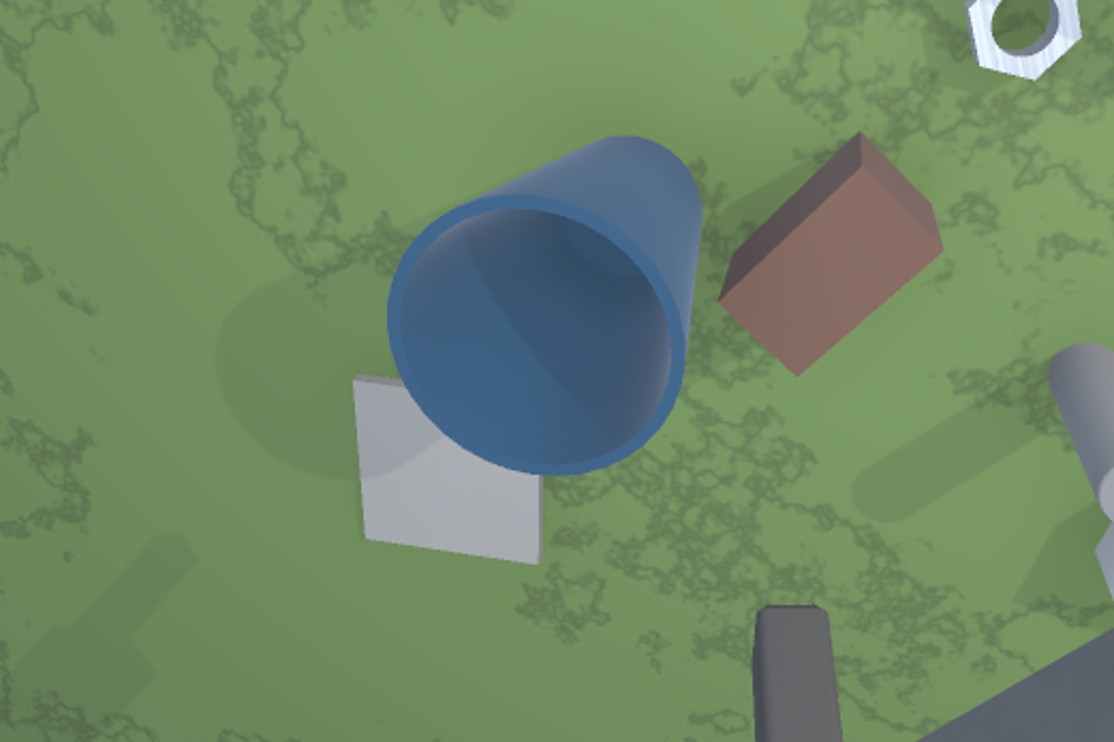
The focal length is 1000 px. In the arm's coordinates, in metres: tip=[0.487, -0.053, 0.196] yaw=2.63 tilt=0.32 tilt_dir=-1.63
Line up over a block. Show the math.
Block: pixel (830, 255)
Where the gripper would land: (665, 171)
Offset right in the image ≈ 0.050 m
Offset up in the image ≈ -0.010 m
Image right, in the arm's axes = (cos(yaw), sin(yaw)) = (cos(2.63), sin(2.63)) = (-0.872, 0.490)
Image up, in the arm's axes = (-sin(yaw), cos(yaw)) = (-0.490, -0.872)
Move = offset right × image right + offset up × image up = 0.050 × (-0.872, 0.490) + (-0.010) × (-0.490, -0.872) = (-0.039, 0.033) m
Target = tip + move = (0.487, -0.053) + (-0.039, 0.033) = (0.448, -0.020) m
Length of the move = √((-0.039)² + 0.033²) = 0.051 m
Already lined up (within 0.02 m)? 0.051 ≥ 0.02, so no
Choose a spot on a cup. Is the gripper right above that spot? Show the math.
Cup: pixel (554, 308)
Where the gripper would land: (665, 171)
Offset right in the image ≈ -0.025 m
Offset up in the image ≈ -0.033 m
Image right, in the arm's axes = (cos(yaw), sin(yaw)) = (cos(2.63), sin(2.63)) = (-0.872, 0.490)
Image up, in the arm's axes = (-sin(yaw), cos(yaw)) = (-0.490, -0.872)
Move = offset right × image right + offset up × image up = -0.025 × (-0.872, 0.490) + (-0.033) × (-0.490, -0.872) = (0.038, 0.017) m
Target = tip + move = (0.487, -0.053) + (0.038, 0.017) = (0.525, -0.036) m
Length of the move = √(0.038² + 0.017²) = 0.042 m
Lined up (within 0.02 m)? 0.042 ≥ 0.02, so no
